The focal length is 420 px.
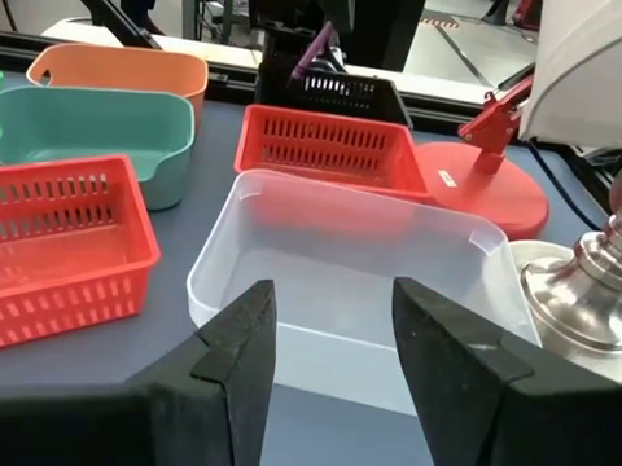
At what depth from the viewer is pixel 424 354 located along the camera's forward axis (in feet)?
0.28

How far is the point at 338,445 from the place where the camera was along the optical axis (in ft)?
0.76

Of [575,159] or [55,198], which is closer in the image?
[55,198]

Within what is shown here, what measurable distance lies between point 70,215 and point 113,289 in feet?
0.34

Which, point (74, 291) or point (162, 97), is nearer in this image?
point (74, 291)

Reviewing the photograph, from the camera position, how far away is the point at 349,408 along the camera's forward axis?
24.7 centimetres

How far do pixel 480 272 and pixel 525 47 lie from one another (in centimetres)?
431.9

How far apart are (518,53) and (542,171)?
12.345ft

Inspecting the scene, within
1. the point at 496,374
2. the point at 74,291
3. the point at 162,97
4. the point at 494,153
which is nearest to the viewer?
the point at 496,374

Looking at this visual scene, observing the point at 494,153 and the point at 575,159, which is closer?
the point at 494,153

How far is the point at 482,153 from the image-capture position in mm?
412

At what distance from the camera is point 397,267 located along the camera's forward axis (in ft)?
1.08

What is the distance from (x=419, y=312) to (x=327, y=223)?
23.4cm

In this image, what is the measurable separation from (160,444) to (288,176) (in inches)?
10.64

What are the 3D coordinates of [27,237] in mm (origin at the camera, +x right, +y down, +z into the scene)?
(-203, 3, 291)

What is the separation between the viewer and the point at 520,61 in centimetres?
348.3

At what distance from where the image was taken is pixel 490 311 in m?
0.28

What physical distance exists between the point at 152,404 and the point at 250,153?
0.35m

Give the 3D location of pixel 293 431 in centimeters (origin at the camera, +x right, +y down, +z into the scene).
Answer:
(-1.0, 11.0, 23.2)

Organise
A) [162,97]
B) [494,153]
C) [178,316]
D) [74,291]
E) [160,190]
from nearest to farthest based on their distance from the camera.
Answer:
[74,291] < [178,316] < [160,190] < [162,97] < [494,153]

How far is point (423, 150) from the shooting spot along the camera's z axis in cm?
44.4

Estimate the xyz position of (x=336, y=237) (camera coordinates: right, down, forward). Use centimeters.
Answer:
(1.9, 0.3, 32.8)

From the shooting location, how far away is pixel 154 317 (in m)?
0.27
